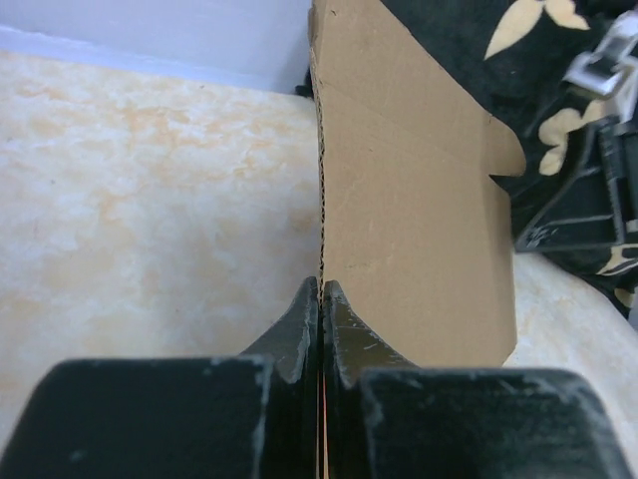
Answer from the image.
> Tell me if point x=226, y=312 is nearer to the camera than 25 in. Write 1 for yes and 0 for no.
1
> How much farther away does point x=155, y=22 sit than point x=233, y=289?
Point x=155, y=22 is farther by 5.0 in.
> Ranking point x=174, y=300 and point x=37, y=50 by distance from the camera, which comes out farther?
Point x=37, y=50 is more distant.
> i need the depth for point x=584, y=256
Around 24.0 in.
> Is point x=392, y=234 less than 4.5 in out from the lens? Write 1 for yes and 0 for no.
0
